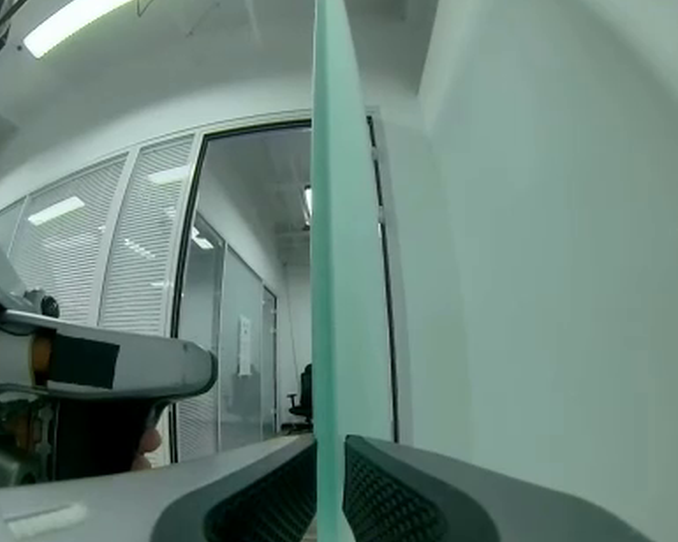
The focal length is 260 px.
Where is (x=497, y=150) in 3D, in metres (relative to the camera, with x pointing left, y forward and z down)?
(-0.437, 0.663, -0.347)

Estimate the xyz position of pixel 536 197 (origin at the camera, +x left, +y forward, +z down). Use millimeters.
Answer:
(-445, 525, -178)

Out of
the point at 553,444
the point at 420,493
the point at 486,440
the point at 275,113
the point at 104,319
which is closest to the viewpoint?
the point at 420,493

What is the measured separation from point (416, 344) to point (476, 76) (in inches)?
35.49

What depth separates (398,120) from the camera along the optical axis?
3.826 ft

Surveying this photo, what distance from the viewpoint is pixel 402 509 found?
0.195ft

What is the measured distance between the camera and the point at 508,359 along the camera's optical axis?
1.942 feet

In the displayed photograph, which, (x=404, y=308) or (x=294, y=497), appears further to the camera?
(x=404, y=308)

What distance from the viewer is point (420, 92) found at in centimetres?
123.7

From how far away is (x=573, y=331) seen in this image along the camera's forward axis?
40.5 cm

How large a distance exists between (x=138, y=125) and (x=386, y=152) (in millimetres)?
1433

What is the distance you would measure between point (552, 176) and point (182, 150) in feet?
4.809

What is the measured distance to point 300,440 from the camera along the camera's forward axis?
0.091m

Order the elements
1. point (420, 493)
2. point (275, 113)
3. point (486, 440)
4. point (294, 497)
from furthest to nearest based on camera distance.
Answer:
point (275, 113) > point (486, 440) > point (294, 497) > point (420, 493)

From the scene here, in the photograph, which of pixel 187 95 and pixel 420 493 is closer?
pixel 420 493

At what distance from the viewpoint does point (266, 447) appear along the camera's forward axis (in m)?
0.084

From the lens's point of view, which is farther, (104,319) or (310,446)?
(104,319)

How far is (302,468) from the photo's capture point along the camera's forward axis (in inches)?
3.32

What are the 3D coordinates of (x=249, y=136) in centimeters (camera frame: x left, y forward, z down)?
(42.1, 119.0, -64.8)

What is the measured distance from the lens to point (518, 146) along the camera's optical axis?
57.3 cm

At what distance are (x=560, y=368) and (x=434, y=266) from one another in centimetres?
53.5

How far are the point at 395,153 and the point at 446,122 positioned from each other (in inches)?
9.54

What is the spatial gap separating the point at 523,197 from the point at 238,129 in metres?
1.218
